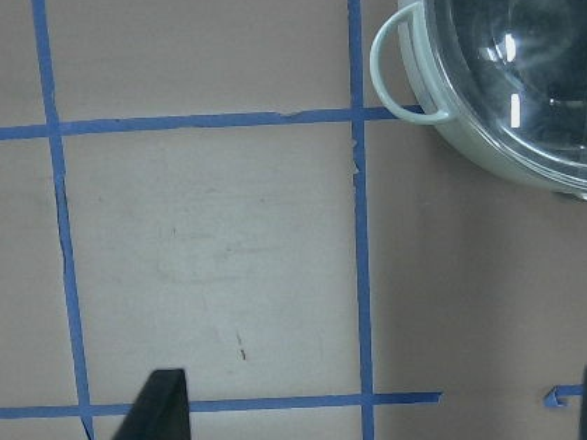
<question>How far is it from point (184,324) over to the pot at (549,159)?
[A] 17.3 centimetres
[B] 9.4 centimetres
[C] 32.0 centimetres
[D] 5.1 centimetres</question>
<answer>[C]</answer>
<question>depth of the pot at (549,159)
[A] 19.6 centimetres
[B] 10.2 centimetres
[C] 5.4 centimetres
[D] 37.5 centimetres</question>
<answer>[D]</answer>
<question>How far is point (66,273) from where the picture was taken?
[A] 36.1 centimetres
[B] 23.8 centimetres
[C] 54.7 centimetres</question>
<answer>[C]</answer>
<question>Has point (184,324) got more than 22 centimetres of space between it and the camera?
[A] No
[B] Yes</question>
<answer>[B]</answer>
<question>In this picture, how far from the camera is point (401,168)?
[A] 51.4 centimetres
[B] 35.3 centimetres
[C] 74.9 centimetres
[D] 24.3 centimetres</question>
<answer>[A]</answer>
